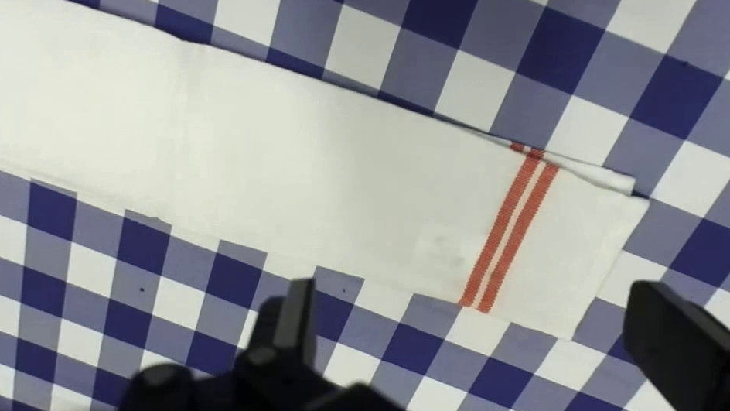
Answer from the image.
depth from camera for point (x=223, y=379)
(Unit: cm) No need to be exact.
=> 11 centimeters
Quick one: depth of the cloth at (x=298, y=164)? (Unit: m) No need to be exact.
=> 0.43 meters
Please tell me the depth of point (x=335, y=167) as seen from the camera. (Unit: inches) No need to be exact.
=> 17 inches
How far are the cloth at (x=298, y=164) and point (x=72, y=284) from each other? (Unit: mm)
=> 251 millimeters
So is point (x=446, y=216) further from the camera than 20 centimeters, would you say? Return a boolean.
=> True
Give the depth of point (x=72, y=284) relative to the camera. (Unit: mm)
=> 511 millimeters
